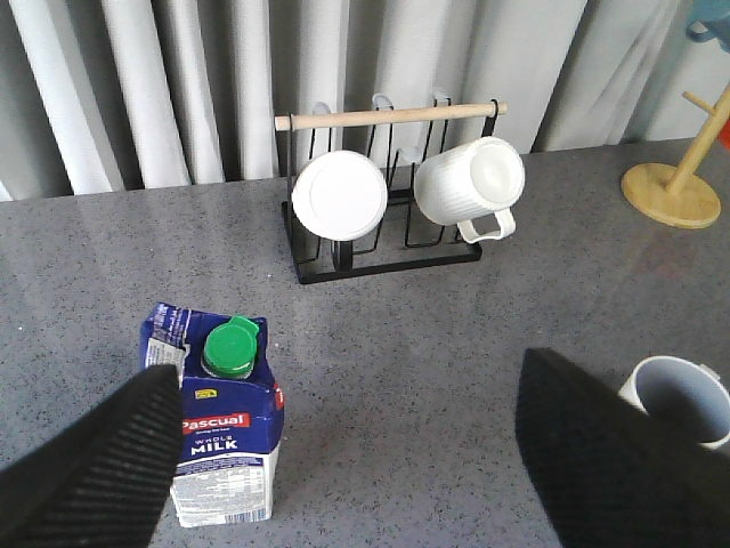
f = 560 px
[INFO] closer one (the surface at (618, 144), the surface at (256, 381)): The surface at (256, 381)
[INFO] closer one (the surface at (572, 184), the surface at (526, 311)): The surface at (526, 311)
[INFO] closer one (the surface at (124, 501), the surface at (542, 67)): The surface at (124, 501)
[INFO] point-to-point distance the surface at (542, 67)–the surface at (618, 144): 24 cm
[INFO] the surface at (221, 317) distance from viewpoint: 36 cm
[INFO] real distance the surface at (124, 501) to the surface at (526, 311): 61 cm
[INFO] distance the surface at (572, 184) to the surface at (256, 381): 63 cm
